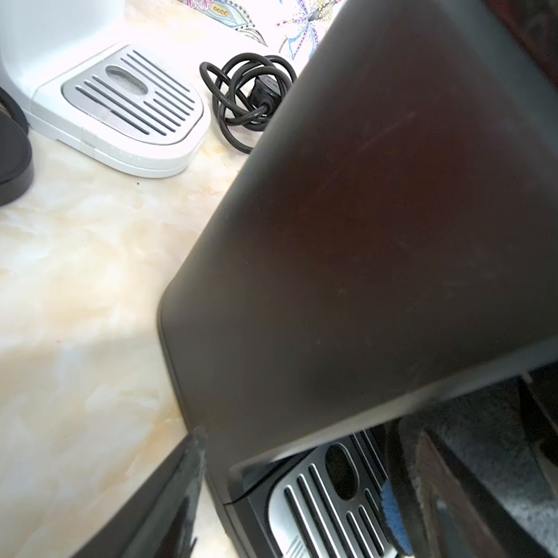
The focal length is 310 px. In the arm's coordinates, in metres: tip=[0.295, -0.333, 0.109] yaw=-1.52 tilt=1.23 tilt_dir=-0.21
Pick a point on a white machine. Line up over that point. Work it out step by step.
White machine: at (98, 91)
Spot straight below the gripper: (232, 474)
Offset right in the picture ≈ -0.124 m
Offset up in the picture ≈ 0.198 m
Picture right, in the arm's axes = (cos(yaw), sin(yaw)) = (cos(-1.52), sin(-1.52)) = (0.051, -0.999)
Picture up, in the arm's axes = (-sin(yaw), cos(yaw)) = (0.999, 0.051)
Move = offset right × picture right + offset up × picture up = -0.124 × (0.051, -0.999) + 0.198 × (0.999, 0.051) = (0.191, 0.134) m
New position = tip + move = (0.295, -0.333) + (0.191, 0.134) = (0.486, -0.199) m
Distance to move = √(0.191² + 0.134²) = 0.233 m
Lined up to begin with (within 0.02 m)? 0.233 ≥ 0.02, so no
